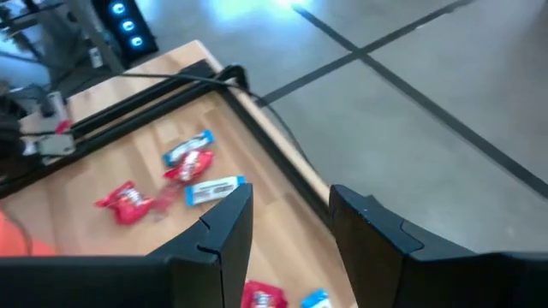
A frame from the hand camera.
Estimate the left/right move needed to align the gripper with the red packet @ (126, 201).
0.234 m left
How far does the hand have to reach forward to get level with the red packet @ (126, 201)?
0.273 m
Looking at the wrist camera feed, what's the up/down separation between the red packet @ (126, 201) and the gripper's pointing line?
0.163 m down
